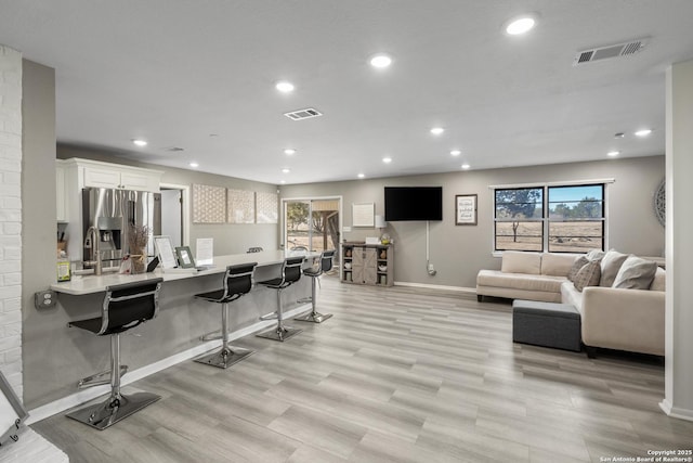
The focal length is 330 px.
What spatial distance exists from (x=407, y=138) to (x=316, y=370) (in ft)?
10.4

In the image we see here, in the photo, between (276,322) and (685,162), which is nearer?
(685,162)

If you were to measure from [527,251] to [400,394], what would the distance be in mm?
5144

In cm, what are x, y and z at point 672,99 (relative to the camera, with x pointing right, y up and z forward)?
(245, 99, 246)

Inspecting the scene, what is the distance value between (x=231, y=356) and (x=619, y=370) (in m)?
3.90

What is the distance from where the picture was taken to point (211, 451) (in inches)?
80.7

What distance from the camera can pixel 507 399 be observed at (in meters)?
2.66

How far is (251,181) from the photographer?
8523mm

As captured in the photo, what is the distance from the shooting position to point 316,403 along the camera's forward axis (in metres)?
2.60

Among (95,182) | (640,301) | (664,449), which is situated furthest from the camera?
(95,182)

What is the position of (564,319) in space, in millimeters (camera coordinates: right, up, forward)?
(2460, -989, 3707)

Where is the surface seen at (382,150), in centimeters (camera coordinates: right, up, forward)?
(58, 129, 522)

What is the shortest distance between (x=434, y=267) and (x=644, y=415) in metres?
5.02

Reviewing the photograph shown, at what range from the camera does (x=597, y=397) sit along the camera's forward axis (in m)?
2.70

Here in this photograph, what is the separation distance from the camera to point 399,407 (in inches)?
100

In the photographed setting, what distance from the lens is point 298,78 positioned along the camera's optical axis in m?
2.70

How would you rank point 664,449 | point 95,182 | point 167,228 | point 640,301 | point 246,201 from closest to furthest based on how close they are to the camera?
point 664,449
point 640,301
point 95,182
point 167,228
point 246,201

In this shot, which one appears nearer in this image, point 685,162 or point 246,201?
point 685,162

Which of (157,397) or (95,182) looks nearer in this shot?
(157,397)

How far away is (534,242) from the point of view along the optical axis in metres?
6.63

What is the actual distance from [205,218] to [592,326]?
696 cm

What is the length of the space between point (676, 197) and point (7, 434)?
166 inches

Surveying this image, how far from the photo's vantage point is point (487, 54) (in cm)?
233
